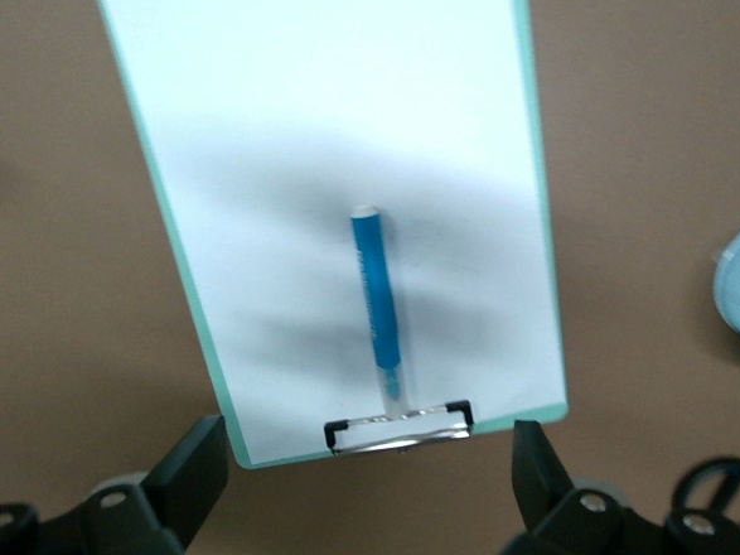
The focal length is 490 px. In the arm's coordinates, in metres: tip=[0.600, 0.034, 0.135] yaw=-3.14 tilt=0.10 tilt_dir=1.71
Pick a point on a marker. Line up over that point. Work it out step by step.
Marker: pixel (376, 304)
Spot straight below the gripper: (382, 310)
Offset right in the picture ~ -0.004 m
Offset up in the picture ~ 0.003 m
Picture right, in the arm's axes = (cos(yaw), sin(yaw)) = (cos(-3.14), sin(-3.14)) = (-1.000, -0.002)
Picture up, in the arm's axes = (-sin(yaw), cos(yaw)) = (0.002, -1.000)
Move = offset right * picture right + offset up * picture up = -0.004 * (-1.000, -0.002) + 0.003 * (0.002, -1.000) = (0.004, -0.003) m
Goal = tip + move = (0.600, 0.034) + (0.004, -0.003) = (0.604, 0.031) m
Length of the move = sqrt(0.004**2 + (-0.003)**2) = 0.005 m
Lined up before moving (within 0.02 m)? 0.005 < 0.02, so yes
